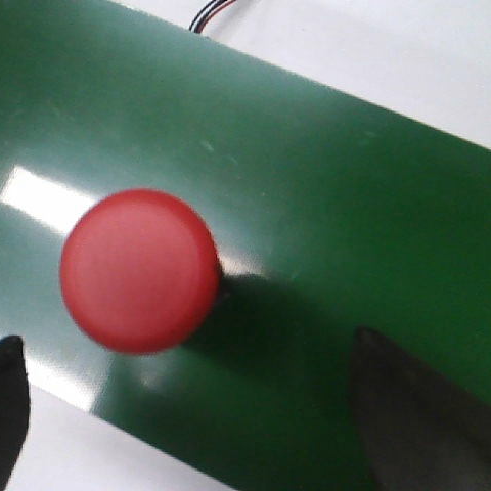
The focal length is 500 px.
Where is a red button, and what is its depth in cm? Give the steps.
Location: (140, 271)
Endpoints: (82, 329), (197, 215)
Span in pixels = √((197 - 82)² + (329 - 215)²) = 162 px
Actual span ≈ 3.0 cm
Depth = focal length · actual span / span in pixels = 500 · 3.0 / 162 = 9.3 cm
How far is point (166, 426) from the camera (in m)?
0.185
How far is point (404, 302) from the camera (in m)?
0.184
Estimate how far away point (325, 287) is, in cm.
18.6
